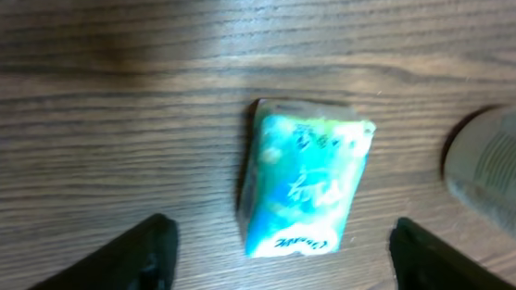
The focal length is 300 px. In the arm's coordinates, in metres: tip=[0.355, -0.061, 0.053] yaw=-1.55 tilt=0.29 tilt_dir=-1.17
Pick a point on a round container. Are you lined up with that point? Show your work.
Round container: at (509, 172)
Going straight down, the gripper lands at: (254, 170)
Error right in the image ≈ 0.127 m
Error up in the image ≈ -0.009 m
Image right, in the arm's axes = (cos(yaw), sin(yaw)) = (cos(-1.55), sin(-1.55)) = (0.021, -1.000)
Image up, in the arm's axes = (-sin(yaw), cos(yaw)) = (1.000, 0.021)
Move = error right × image right + error up × image up = 0.127 × (0.021, -1.000) + (-0.009) × (1.000, 0.021) = (-0.006, -0.127) m
Goal = tip + move = (0.355, -0.061) + (-0.006, -0.127) = (0.349, -0.188) m
Length of the move = √((-0.006)² + (-0.127)²) = 0.127 m
Lined up (within 0.02 m)? 0.127 ≥ 0.02, so no
